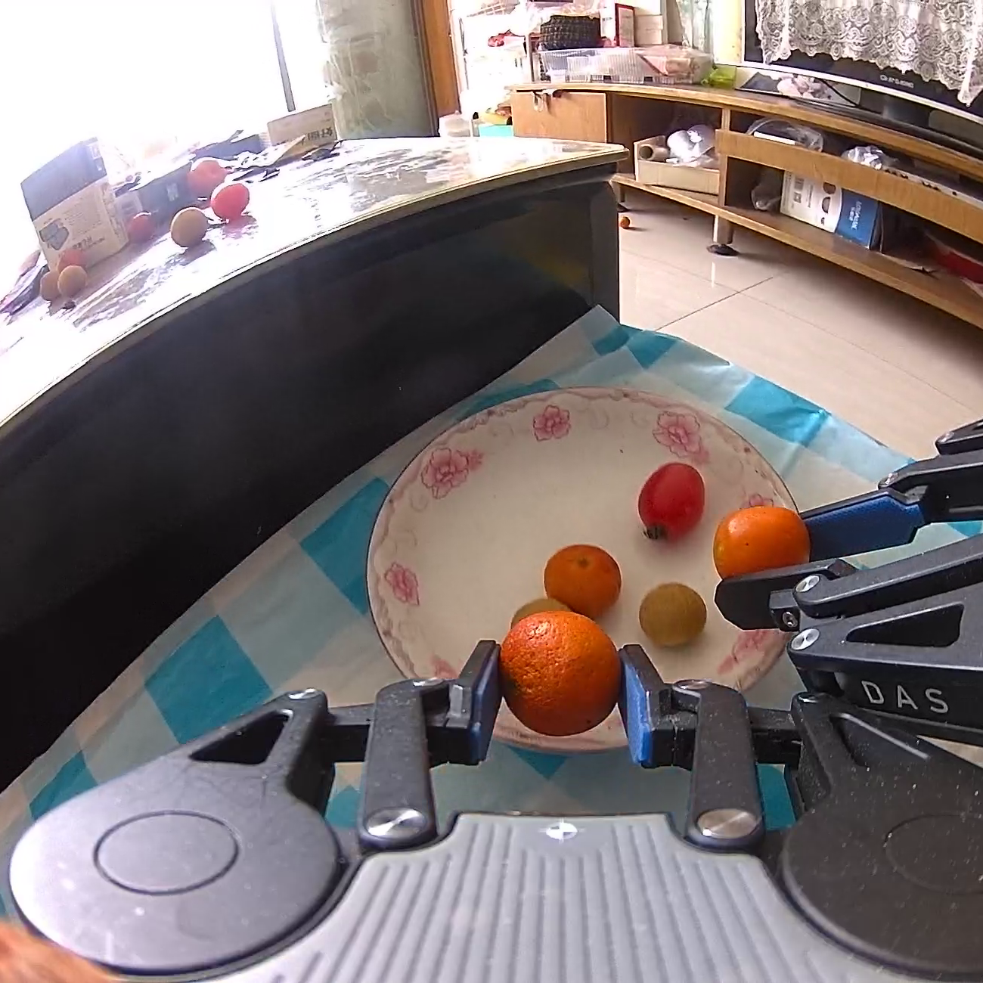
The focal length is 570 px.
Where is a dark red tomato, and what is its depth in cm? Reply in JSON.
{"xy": [674, 493], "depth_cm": 23.9}
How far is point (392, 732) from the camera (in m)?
0.086
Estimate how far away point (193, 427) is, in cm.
21.2
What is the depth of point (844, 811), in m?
0.055
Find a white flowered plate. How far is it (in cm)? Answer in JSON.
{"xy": [544, 472], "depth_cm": 27.8}
